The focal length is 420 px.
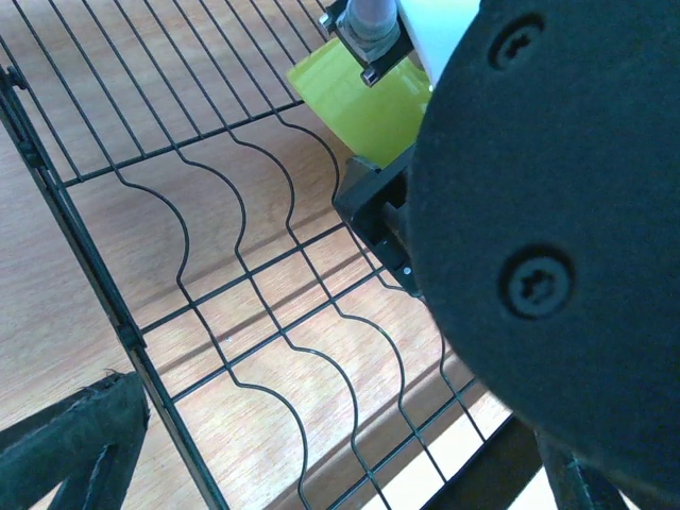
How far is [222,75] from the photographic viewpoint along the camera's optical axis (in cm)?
29.8

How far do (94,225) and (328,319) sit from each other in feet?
0.495

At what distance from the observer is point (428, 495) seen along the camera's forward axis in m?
0.252

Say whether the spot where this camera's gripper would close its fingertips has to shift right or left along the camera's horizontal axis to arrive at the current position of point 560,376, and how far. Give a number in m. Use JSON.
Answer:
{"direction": "right", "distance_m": 0.024}

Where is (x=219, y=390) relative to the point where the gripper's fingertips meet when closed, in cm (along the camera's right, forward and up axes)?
(-6.7, 13.8, -4.4)

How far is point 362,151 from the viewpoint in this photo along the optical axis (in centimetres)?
19.9

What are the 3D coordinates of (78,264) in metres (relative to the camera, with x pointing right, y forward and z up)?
(-0.144, 0.231, -0.007)

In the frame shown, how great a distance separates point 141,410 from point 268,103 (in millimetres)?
253

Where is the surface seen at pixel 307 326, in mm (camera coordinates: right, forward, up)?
(-18, 262, -47)

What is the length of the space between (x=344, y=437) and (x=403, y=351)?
2.63 inches

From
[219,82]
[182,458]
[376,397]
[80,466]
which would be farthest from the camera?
[219,82]

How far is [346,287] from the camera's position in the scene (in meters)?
0.280

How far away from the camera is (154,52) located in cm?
28.8

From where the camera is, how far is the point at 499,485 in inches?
8.49

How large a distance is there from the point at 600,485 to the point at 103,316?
0.760 feet

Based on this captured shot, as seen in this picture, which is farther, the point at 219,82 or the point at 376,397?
the point at 219,82

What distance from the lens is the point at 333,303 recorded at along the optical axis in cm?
27.1

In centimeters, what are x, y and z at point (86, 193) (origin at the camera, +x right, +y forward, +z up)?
(-14.8, 24.4, 3.4)

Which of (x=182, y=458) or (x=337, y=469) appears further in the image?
(x=337, y=469)

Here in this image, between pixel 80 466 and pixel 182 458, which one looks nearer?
pixel 80 466

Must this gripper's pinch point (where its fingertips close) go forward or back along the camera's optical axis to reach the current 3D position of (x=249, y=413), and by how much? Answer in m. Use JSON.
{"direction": "forward", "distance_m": 0.140}

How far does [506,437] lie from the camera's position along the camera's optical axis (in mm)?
255

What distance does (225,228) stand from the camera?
265 mm

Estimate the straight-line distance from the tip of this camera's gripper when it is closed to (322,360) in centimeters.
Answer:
16.7

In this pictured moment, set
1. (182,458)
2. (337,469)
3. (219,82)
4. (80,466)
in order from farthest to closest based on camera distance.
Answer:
1. (219,82)
2. (337,469)
3. (182,458)
4. (80,466)

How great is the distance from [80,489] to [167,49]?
0.292 meters

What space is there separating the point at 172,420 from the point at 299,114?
221 millimetres
